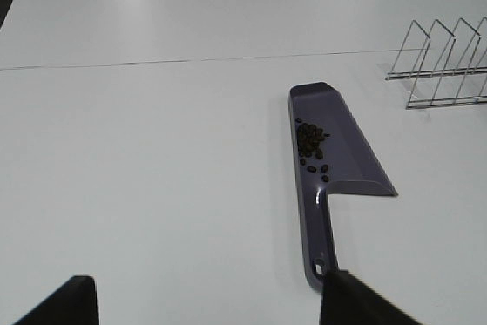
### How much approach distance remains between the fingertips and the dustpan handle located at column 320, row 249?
approx. 0.282 m

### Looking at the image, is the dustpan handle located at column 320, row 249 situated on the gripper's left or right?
right

